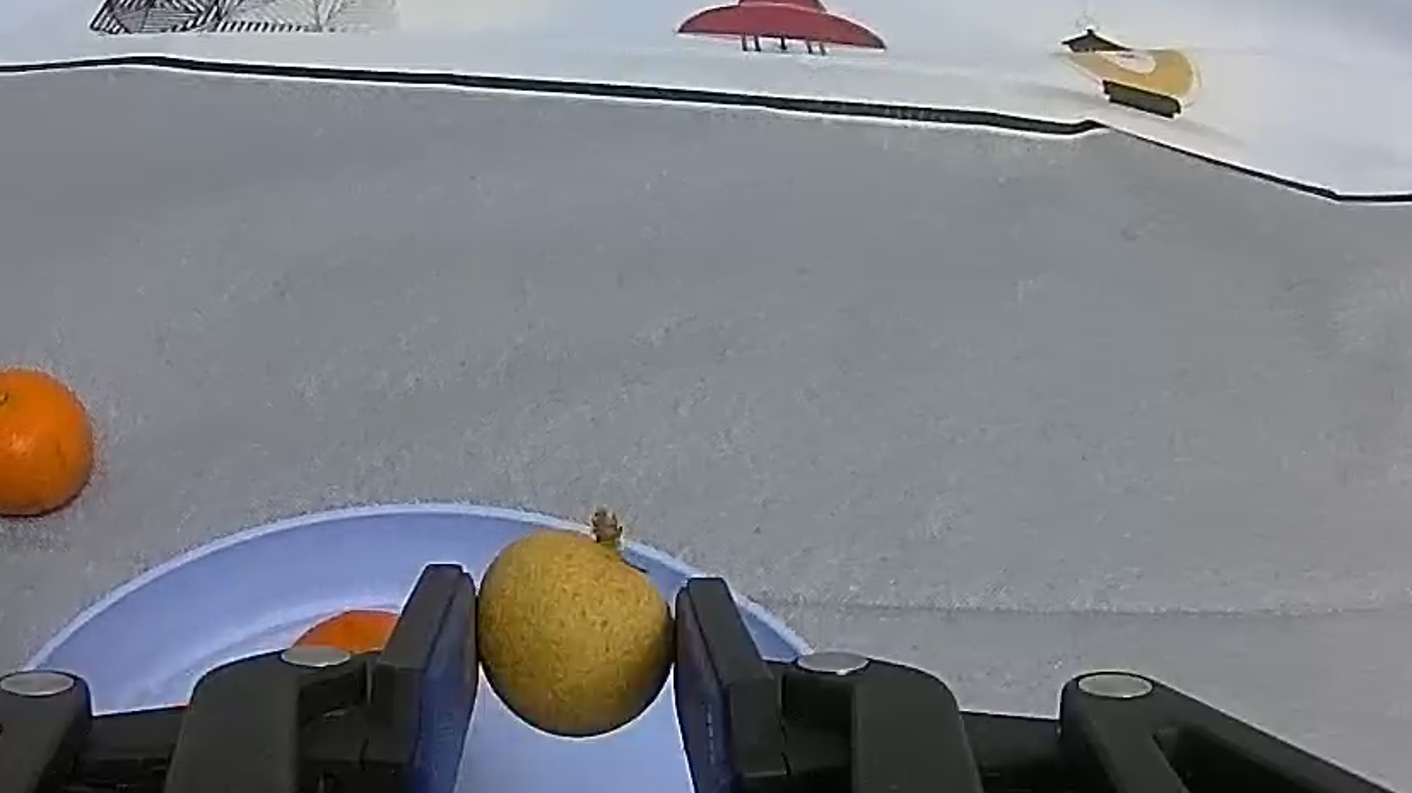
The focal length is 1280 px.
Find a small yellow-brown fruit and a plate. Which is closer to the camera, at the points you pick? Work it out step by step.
Small yellow-brown fruit: pixel (575, 633), depth: about 13.4 cm
Plate: pixel (180, 610), depth: about 26.9 cm
Depths: 13.4 < 26.9
Closer to the camera: small yellow-brown fruit
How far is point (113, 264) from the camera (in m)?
0.379
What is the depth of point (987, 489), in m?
0.331
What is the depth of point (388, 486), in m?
0.326
